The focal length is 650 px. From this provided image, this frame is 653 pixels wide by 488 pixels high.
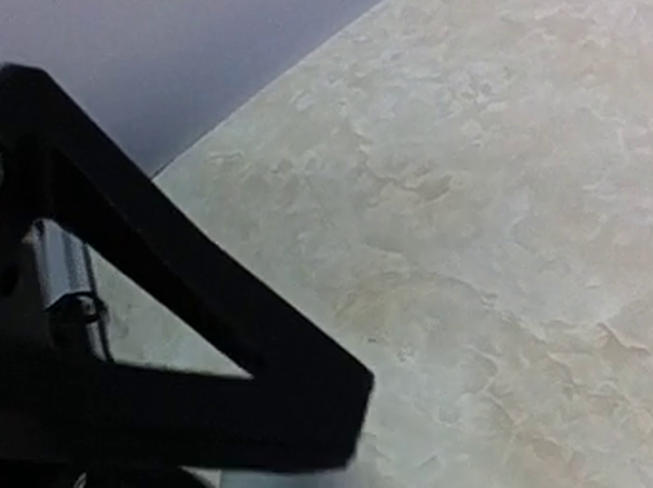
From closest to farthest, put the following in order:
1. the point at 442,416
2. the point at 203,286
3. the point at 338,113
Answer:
the point at 203,286 < the point at 442,416 < the point at 338,113

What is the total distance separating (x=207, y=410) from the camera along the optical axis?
0.075 metres

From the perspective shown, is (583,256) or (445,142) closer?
(583,256)

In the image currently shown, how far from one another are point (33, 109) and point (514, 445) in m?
0.248

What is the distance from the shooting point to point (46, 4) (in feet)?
1.397

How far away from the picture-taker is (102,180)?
92 mm

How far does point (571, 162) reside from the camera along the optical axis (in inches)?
12.91

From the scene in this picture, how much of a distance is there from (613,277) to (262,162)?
24.7 centimetres

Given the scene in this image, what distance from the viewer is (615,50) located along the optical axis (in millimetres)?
348

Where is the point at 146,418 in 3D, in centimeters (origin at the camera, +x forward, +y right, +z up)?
(7.2, -2.1, -2.0)

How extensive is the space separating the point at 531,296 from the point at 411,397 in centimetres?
7.6

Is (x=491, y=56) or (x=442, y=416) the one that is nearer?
(x=442, y=416)

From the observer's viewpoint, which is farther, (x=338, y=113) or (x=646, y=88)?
(x=338, y=113)

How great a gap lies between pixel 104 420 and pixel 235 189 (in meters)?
0.379

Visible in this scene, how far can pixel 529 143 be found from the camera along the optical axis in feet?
1.138

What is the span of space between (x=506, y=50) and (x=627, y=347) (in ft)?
0.676

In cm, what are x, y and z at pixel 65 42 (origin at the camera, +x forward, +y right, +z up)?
(45.3, -19.5, 15.6)

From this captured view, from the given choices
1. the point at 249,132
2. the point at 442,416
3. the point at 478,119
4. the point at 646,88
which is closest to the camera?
the point at 442,416

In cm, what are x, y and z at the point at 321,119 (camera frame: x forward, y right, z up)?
(43.6, -0.3, 8.4)

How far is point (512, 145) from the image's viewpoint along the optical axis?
13.84 inches

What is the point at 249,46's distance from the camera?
517 mm

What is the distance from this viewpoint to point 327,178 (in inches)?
16.00
